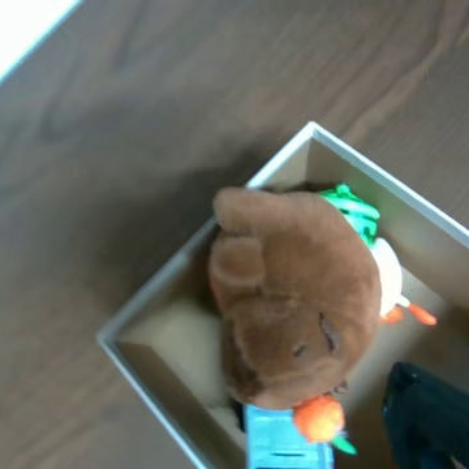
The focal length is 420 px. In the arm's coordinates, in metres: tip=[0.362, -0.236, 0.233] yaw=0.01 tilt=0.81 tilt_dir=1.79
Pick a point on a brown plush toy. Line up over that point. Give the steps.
Brown plush toy: pixel (295, 278)
Where the gripper would land: (224, 382)
Error right in the picture ≈ 0.036 m
Error up in the picture ≈ 0.048 m
Picture right, in the arm's axes = (cos(yaw), sin(yaw)) = (cos(0.01), sin(0.01)) = (1.000, 0.010)
Picture up, in the arm's axes = (-sin(yaw), cos(yaw)) = (-0.010, 1.000)
Move = error right × picture right + error up × picture up = 0.036 × (1.000, 0.010) + 0.048 × (-0.010, 1.000) = (0.036, 0.048) m
Target = tip + move = (0.362, -0.236) + (0.036, 0.048) = (0.398, -0.188) m
Distance to move = √(0.036² + 0.048²) = 0.060 m
Lined up already (within 0.02 m)? 0.060 ≥ 0.02, so no
